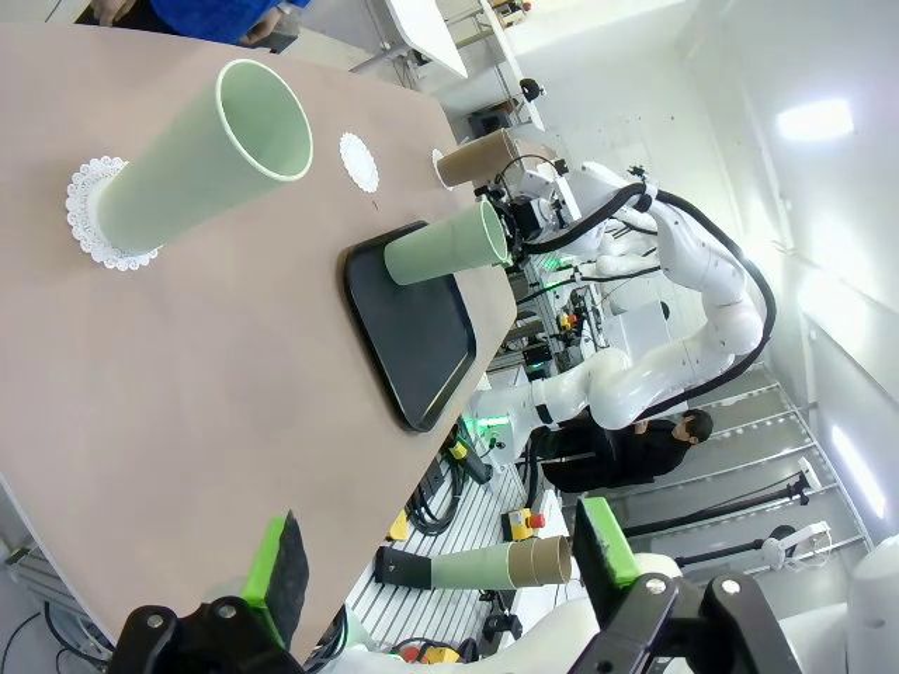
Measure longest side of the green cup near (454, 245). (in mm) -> 172 millimeters.
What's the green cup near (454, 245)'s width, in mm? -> 71 millimeters.
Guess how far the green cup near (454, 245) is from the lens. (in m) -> 0.663 meters.
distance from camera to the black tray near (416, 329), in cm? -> 77.8 centimeters.
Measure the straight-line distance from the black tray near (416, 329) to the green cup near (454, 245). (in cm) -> 16.6 centimeters.
